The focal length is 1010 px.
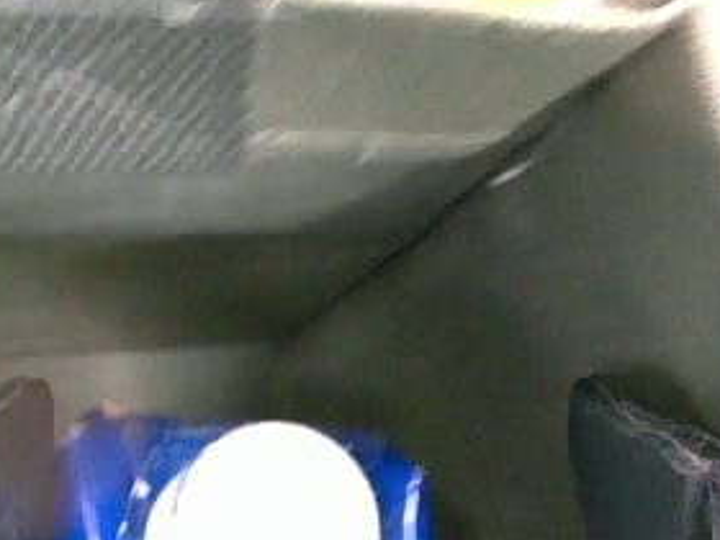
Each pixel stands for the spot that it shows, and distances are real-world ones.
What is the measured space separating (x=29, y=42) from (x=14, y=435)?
0.178ft

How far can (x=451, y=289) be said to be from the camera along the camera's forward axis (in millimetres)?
191

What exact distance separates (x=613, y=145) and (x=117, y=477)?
85 mm

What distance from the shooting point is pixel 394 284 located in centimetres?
21.7

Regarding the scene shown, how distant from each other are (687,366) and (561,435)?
0.034 metres

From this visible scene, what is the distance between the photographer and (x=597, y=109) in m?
0.143

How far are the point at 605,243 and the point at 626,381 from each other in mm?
20

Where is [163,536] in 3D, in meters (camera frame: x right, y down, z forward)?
(-0.028, 0.037, 0.140)

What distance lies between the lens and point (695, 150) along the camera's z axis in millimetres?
127

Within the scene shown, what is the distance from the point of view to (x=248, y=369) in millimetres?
333

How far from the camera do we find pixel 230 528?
135 millimetres

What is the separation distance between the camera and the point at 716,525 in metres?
0.099

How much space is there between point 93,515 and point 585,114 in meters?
0.091

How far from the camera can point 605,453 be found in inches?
5.27

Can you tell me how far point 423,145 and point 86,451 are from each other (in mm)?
68

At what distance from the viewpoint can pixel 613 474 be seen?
130mm

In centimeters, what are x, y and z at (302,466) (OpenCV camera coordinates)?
(-0.8, 2.7, 13.9)

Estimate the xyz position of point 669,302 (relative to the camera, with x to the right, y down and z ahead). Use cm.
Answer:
(4.0, 0.4, 13.4)
